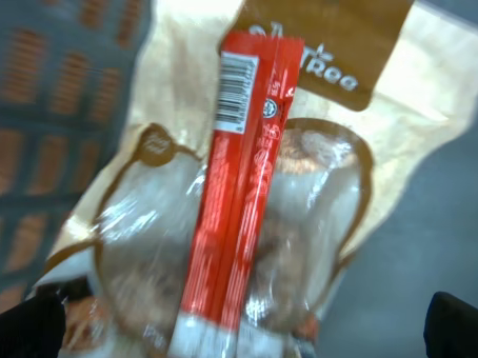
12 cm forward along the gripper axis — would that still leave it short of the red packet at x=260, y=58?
nope
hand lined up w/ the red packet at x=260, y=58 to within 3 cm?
nope
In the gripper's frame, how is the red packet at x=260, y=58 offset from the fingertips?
right by 1.0 cm, then up by 5.9 cm, then forward by 7.9 cm
